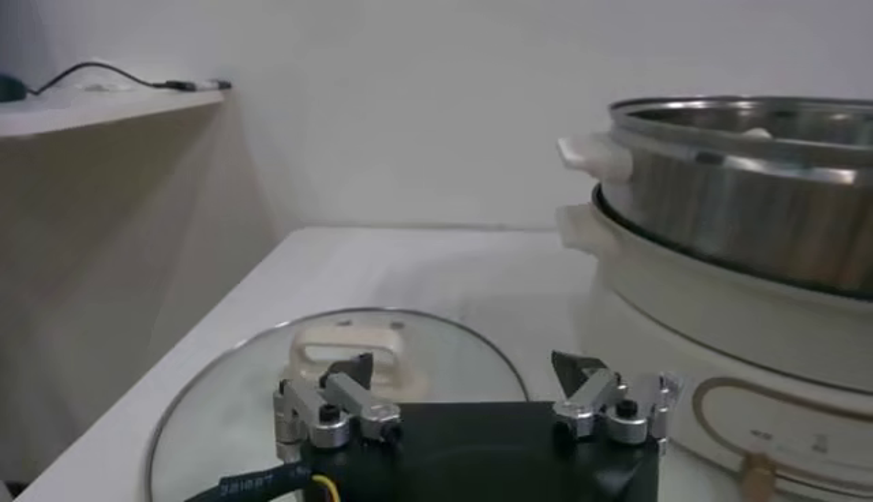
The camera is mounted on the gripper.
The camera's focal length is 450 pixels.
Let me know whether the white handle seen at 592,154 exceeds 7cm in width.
No.
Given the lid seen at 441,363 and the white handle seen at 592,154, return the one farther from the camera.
The lid is the farther one.
